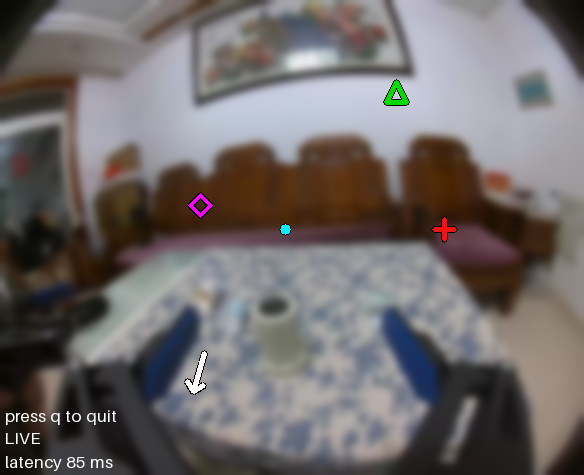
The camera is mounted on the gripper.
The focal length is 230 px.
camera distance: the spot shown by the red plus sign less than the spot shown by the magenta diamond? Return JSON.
{"result": true}
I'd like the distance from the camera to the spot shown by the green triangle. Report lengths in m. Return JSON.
{"result_m": 1.21}
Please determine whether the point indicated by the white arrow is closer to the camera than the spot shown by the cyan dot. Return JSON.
{"result": true}
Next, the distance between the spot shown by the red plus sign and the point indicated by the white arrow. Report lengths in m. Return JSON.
{"result_m": 1.49}
